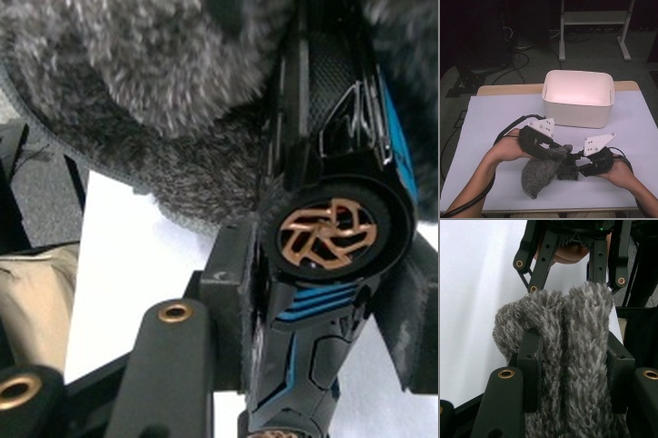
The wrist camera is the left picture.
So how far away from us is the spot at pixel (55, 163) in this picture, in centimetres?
Approximately 131.3 cm
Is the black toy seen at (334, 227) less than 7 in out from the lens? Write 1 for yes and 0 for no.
1
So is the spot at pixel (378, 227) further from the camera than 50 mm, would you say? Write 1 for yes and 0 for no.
1
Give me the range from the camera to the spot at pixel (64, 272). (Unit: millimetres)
Approximately 338 mm
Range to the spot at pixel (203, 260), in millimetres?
Approximately 220 mm
